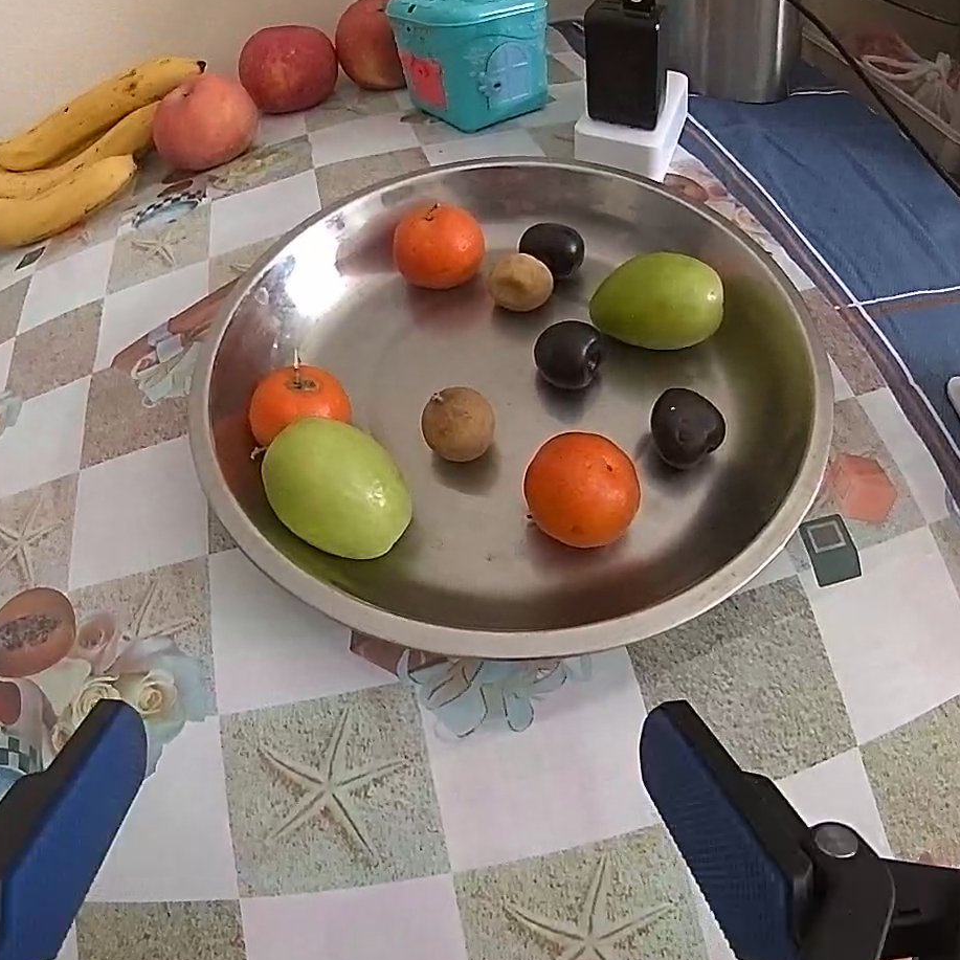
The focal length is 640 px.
Is the statement that the round steel tray @ column 470, row 582 outsizes the small brown fruit @ column 458, row 421 in real life untrue?
(1) no (2) yes
1

If an opening were sized for the round steel tray @ column 470, row 582 but the small brown fruit @ column 458, row 421 needed to pass through, would it be too wide or too narrow?
(1) too wide (2) too narrow
1

